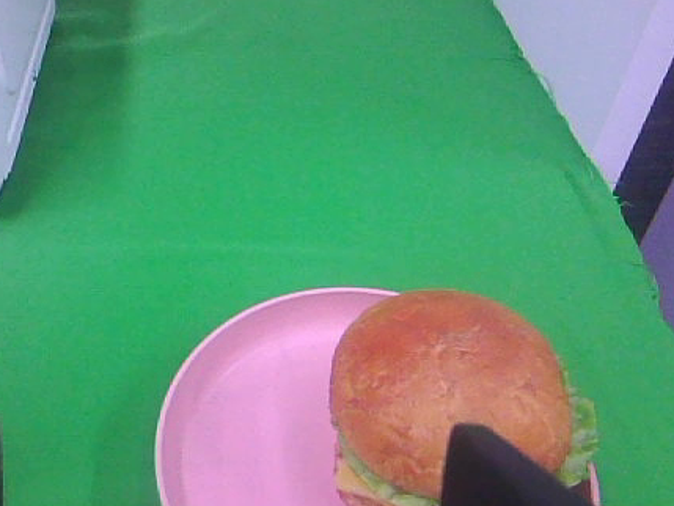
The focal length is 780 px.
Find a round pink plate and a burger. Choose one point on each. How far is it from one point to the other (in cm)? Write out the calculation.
Round pink plate: pixel (245, 503), depth ≈ 37.9 cm
Burger: pixel (450, 399), depth ≈ 32.0 cm
Gap across the image ≈ 10.1 cm
Depth gap = 37.9 - 32.0 = 5.9 cm
Total distance = sqrt(gap across the image^2 + depth gap^2) = sqrt(10.1^2 + 5.9^2) = 11.7 cm
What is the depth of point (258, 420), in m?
0.413
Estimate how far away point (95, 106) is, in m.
0.648
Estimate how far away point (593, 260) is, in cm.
51.4
